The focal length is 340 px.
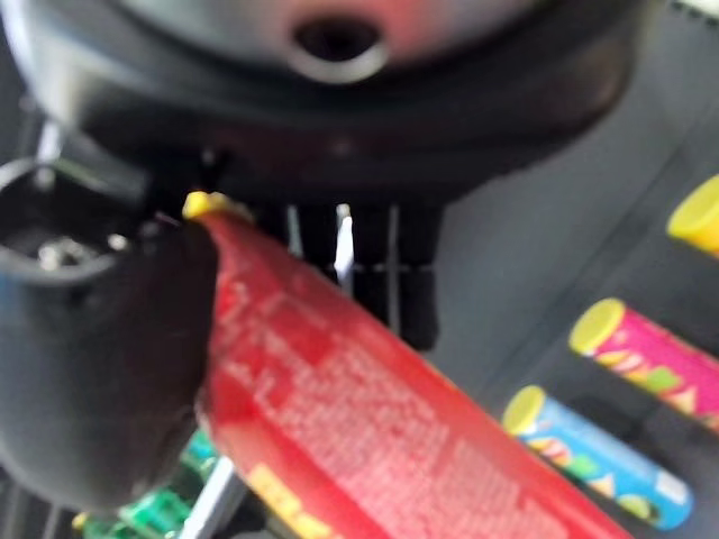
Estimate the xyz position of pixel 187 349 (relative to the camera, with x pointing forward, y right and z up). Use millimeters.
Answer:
(65, -33, -13)

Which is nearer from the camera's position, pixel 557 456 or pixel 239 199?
pixel 239 199

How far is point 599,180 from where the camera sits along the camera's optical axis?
455 millimetres

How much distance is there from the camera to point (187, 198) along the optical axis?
0.198ft

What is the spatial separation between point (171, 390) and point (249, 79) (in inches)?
2.21

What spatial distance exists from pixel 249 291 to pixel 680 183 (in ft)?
1.853

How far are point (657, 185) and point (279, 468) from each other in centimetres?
56.2

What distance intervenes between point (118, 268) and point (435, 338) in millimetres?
91

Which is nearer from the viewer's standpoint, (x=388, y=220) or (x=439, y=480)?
(x=439, y=480)

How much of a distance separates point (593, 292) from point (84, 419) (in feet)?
1.836

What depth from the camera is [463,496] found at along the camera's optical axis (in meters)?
0.069

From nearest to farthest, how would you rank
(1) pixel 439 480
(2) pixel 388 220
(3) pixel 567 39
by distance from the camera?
(3) pixel 567 39 → (1) pixel 439 480 → (2) pixel 388 220

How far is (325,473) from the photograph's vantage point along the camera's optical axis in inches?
2.67

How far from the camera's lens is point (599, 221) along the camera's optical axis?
0.460m

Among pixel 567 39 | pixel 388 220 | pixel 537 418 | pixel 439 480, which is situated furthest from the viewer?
pixel 537 418

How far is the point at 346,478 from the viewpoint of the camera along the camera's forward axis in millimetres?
68

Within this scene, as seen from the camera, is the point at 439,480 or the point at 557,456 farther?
the point at 557,456

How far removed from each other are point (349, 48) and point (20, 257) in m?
0.053

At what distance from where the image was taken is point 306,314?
0.076 meters

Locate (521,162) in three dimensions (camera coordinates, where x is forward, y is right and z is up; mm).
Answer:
(60, 29, 21)

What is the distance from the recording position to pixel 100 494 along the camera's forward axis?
5.7cm

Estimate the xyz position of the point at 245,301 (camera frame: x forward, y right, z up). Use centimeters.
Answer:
(7.4, -2.5, -0.5)

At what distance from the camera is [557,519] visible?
7.2 cm
